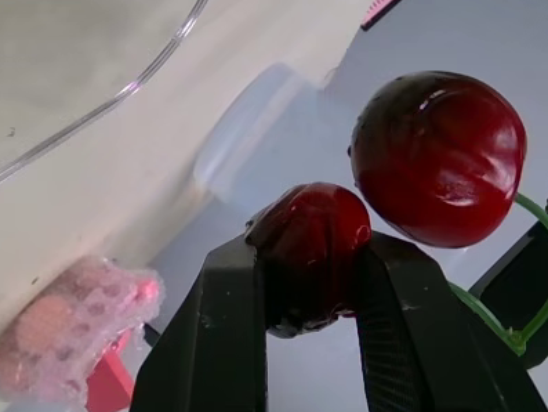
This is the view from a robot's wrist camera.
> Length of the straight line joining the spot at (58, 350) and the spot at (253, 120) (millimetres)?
I'd say 272 millimeters.
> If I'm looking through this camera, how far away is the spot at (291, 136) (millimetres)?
Close to 533 millimeters.
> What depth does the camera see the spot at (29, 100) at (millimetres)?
The depth is 242 millimeters.
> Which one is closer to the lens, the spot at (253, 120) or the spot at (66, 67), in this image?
The spot at (66, 67), by the look of it.
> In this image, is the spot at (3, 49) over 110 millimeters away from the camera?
yes
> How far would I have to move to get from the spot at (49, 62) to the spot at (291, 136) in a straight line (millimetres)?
They're about 318 millimeters apart.
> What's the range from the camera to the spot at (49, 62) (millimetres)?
Roughly 237 millimeters.
